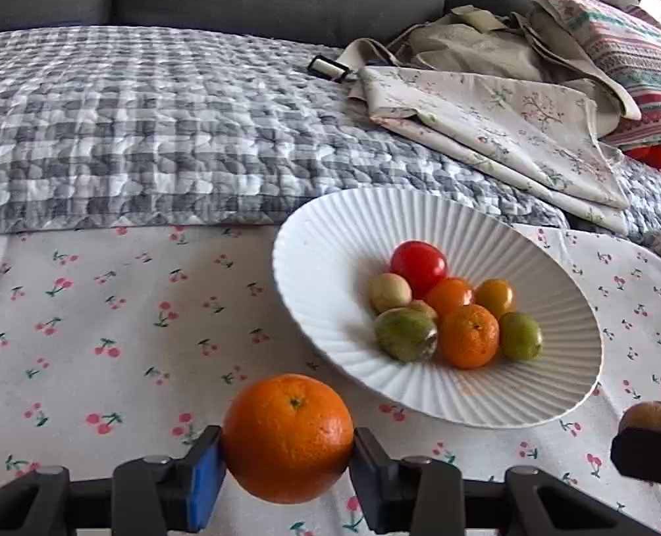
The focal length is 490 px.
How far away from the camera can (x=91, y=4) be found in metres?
0.682

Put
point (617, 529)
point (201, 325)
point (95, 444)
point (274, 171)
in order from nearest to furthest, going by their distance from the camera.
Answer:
point (617, 529) → point (95, 444) → point (201, 325) → point (274, 171)

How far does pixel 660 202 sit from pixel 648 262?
0.591ft

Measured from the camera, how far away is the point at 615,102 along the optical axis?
1.863 ft

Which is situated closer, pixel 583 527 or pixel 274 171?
pixel 583 527

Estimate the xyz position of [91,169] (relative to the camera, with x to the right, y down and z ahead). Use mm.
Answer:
(-174, -77, 327)

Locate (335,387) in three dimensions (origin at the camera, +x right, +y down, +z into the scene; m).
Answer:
(0.003, 0.065, 0.261)

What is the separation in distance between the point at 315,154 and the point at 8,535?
0.363 m

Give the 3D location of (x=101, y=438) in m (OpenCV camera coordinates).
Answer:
(-0.110, 0.081, 0.207)

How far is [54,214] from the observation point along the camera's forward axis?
312mm

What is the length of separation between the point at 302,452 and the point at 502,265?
27.5 cm

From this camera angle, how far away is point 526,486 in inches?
3.34

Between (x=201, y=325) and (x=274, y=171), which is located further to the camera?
(x=274, y=171)

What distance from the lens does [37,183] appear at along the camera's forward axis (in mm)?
309

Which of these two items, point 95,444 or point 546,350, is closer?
point 95,444

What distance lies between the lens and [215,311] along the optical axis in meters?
0.291

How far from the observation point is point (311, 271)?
11.78 inches

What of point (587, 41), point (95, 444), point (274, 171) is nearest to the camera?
point (95, 444)

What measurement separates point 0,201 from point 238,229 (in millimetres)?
183

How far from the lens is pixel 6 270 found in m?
0.282

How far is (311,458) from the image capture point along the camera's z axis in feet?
0.405

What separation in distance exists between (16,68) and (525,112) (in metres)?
0.607

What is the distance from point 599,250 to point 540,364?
21.8 centimetres
